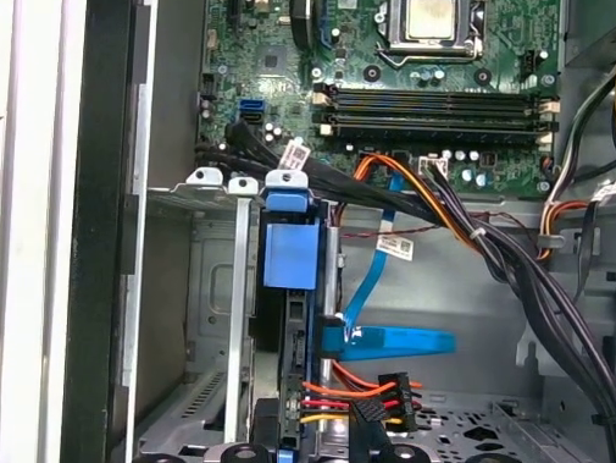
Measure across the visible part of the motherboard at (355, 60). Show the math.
True size ≈ 24.7 cm
Edge pixels: (204, 56), (559, 67)
Apparent size = √((559 - 204)² + (67 - 56)²) = 355 px
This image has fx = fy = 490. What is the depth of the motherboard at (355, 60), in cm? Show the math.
Distance = focal length · true size / apparent size = 490 · 24.7 / 355 = 34.1 cm
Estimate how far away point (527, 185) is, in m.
0.33
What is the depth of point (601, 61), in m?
0.32
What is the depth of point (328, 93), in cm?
32.3
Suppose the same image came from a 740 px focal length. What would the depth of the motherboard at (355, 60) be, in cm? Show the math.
Distance = focal length · true size / apparent size = 740 · 24.7 / 355 = 51.5 cm
